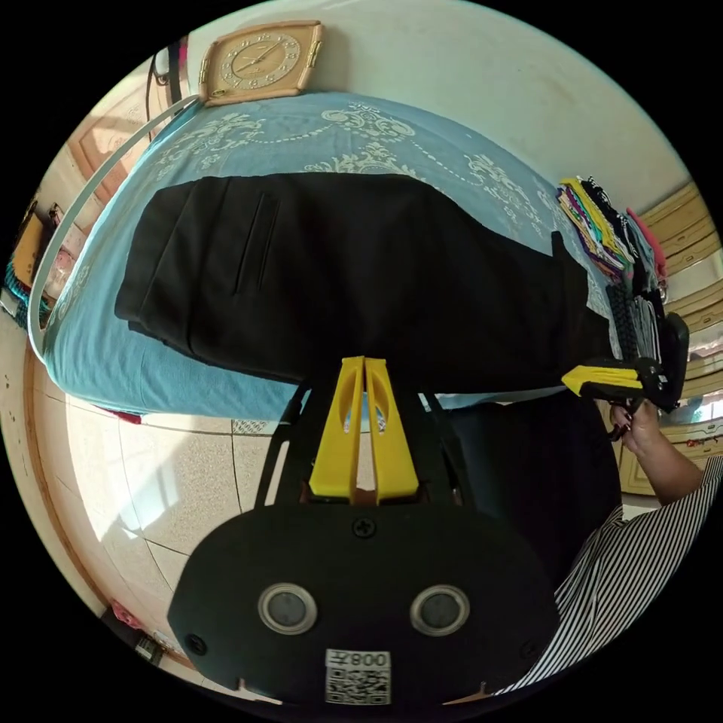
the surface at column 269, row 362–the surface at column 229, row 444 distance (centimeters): 113.0
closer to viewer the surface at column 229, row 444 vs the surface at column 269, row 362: surface at column 269, row 362
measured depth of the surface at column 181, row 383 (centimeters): 24.6
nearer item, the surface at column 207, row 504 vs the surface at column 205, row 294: surface at column 205, row 294
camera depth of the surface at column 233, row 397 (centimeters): 26.3
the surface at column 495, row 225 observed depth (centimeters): 48.9
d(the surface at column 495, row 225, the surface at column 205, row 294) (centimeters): 75.4
